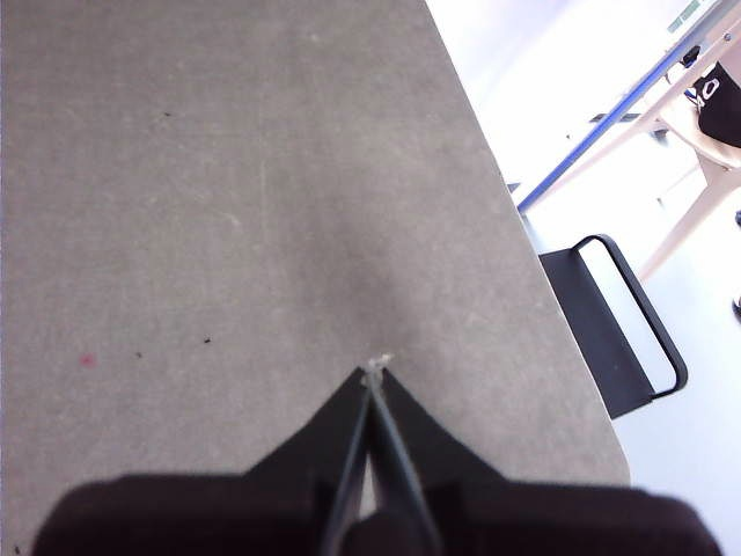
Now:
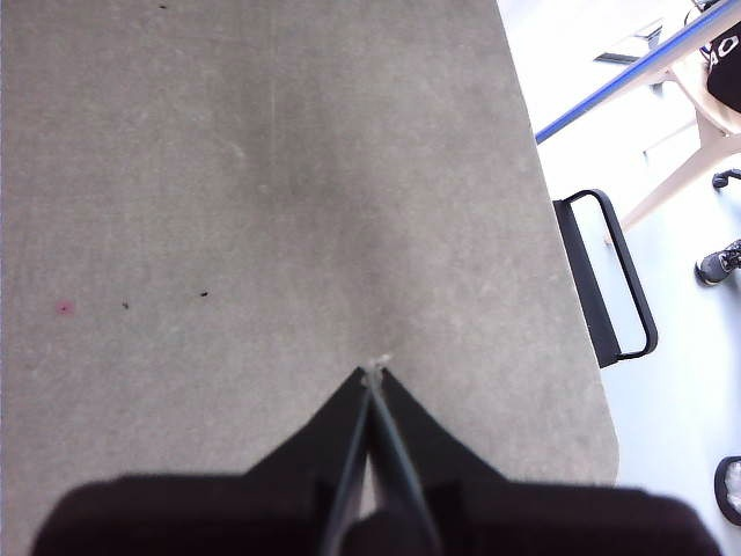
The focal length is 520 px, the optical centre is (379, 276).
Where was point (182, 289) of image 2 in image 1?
[187, 337]
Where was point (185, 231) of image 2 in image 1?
[189, 288]
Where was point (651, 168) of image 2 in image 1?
[667, 212]
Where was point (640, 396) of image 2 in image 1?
[699, 446]
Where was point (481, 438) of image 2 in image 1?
hidden
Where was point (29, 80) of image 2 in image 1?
[59, 180]
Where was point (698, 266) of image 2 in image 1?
[736, 303]
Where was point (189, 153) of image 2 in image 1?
[191, 225]
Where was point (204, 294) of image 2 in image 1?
[207, 341]
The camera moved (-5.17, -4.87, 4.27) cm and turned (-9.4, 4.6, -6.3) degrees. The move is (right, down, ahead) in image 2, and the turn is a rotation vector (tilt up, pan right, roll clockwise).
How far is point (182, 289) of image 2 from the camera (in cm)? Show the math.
Match in image 1: (187, 337)
Lens distortion: small
Without the rotation = (187, 337) rotated by (9.4, -4.6, 6.3) degrees = (138, 228)
Shift in y = 228 - 289 = -61 px
Pixels from centre = 228 - 276 = -48 px
Depth = (focal length × move down - pixels from centre × move ahead) / shift = (520 × (-4.87) - (-48) × 4.27) / (-61) = (-2532.4 - (-204.96)) / (-61) = -2327.44 / (-61) = 38.2 cm
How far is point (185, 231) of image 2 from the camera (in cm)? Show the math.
Match in image 1: (189, 288)
Lens distortion: small
Without the rotation = (189, 288) rotated by (9.4, -4.6, 6.3) degrees = (142, 177)
Shift in y = 177 - 231 = -54 px
Pixels from centre = 177 - 276 = -99 px
Depth = (focal length × move down - pixels from centre × move ahead) / shift = (520 × (-4.87) - (-99) × 4.27) / (-54) = (-2532.4 - (-422.73)) / (-54) = -2109.67 / (-54) = 39.1 cm
